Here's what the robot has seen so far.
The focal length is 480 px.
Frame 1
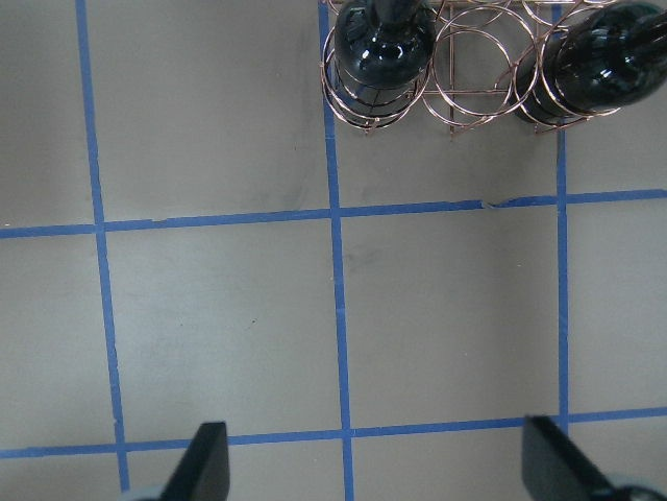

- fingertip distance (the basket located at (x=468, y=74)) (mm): 424
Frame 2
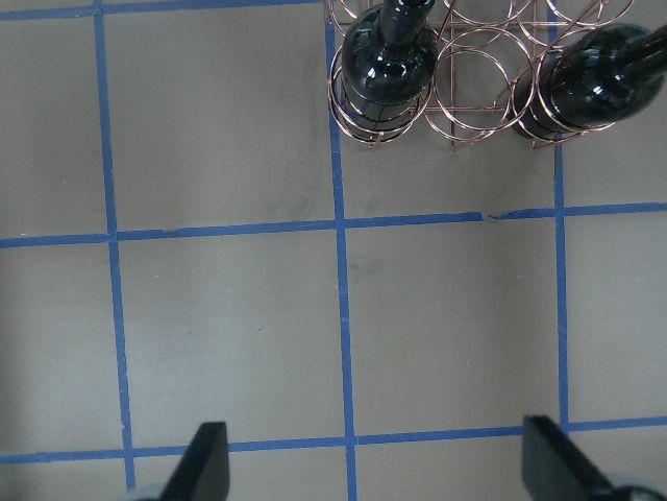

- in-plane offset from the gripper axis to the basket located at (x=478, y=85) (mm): right by 139; up by 201
